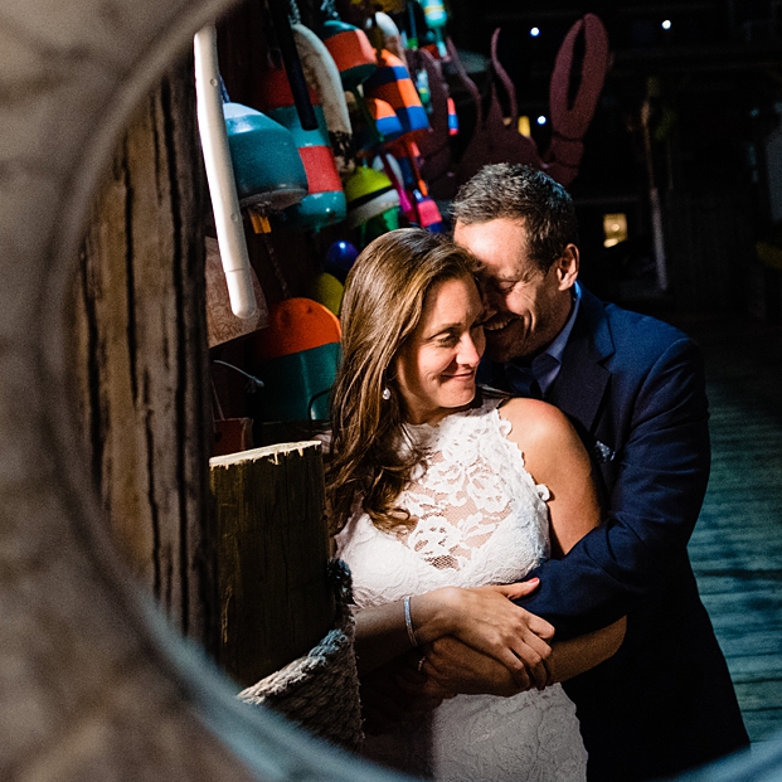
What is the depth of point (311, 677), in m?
1.027
